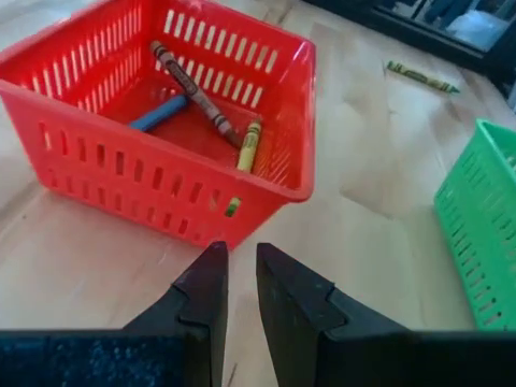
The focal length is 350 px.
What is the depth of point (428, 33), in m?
0.509
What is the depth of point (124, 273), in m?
0.137
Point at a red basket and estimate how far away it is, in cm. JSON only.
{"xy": [77, 80], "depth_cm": 16.0}
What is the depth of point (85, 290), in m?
0.128
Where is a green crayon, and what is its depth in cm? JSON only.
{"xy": [396, 68], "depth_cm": 40.6}
